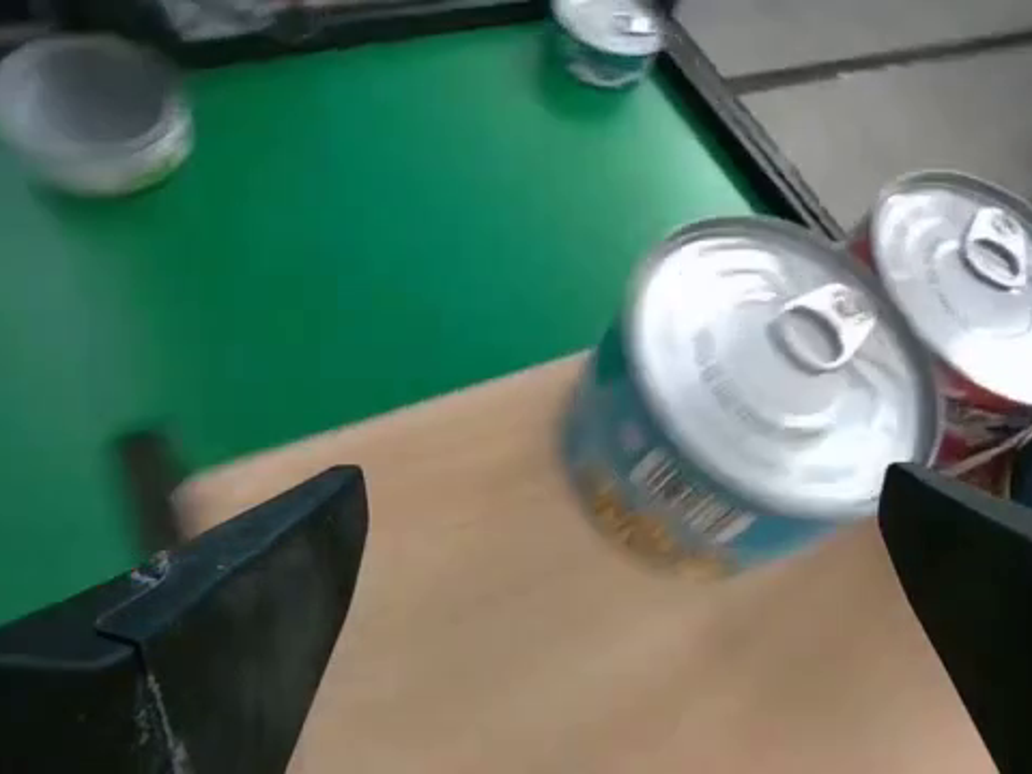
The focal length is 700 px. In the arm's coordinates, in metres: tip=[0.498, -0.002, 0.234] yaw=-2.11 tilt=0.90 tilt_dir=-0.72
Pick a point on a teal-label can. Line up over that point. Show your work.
Teal-label can: at (749, 403)
Spot straight below the gripper: (534, 627)
Gap right in the image ≈ 0.038 m
Gap up in the image ≈ 0.040 m
Image right, in the arm's axes = (cos(yaw), sin(yaw)) = (cos(-2.11), sin(-2.11)) = (-0.513, -0.858)
Image up, in the arm's axes = (-sin(yaw), cos(yaw)) = (0.858, -0.513)
Move = gap right * image right + gap up * image up = 0.038 * (-0.513, -0.858) + 0.040 * (0.858, -0.513) = (0.015, -0.053) m
Target = tip + move = (0.498, -0.002) + (0.015, -0.053) = (0.513, -0.055) m
Distance to move = sqrt(0.015^2 + (-0.053)^2) = 0.055 m
Lined up before the move (within 0.02 m)? 0.055 >= 0.02, so no
